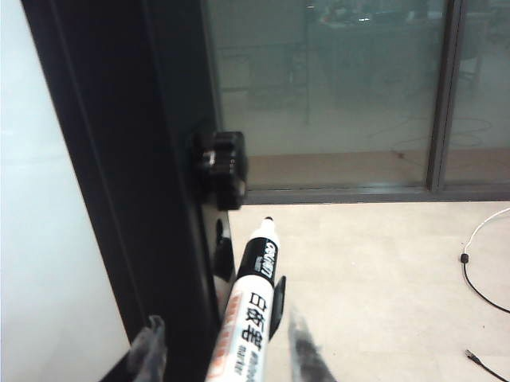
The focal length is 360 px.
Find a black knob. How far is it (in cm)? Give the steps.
Position in the image: (224, 159)
Opposite edges: (224, 132), (224, 210)
Apparent size = 210 - 132 = 78 px
True size ~ 2.2 cm
Depth = focal length * true size / apparent size = 360 * 2.2 / 78 = 10.2 cm
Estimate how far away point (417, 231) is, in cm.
160.1
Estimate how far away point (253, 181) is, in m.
1.888
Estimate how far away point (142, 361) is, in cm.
8.3
